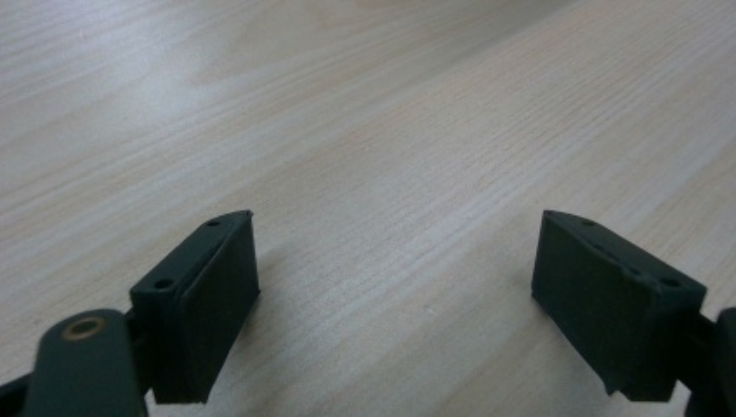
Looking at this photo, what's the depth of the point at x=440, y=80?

Roughly 0.152 m from the viewpoint.

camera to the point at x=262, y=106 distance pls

About 0.143 m.

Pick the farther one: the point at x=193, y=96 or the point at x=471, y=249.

I think the point at x=193, y=96.

